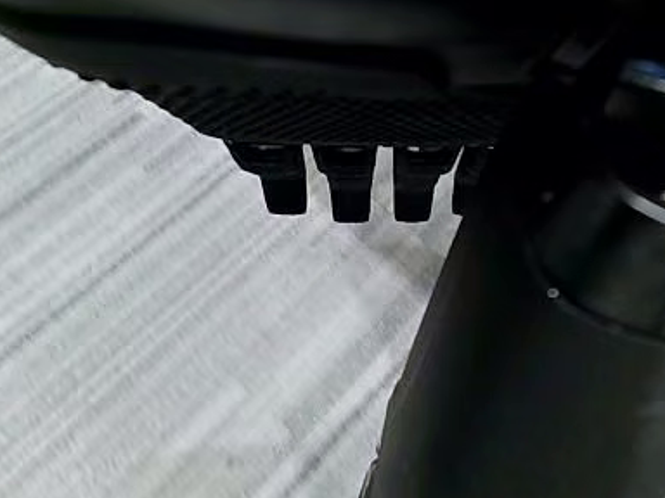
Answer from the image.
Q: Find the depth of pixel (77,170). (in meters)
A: 0.692 meters
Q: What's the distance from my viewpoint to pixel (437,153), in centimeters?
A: 10.2 centimeters
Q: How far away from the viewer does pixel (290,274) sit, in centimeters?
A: 63.4 centimeters
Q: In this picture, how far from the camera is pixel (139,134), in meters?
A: 0.714 meters
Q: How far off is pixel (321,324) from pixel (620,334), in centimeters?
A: 57.2 centimeters
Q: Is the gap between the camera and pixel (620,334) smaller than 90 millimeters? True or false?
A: True
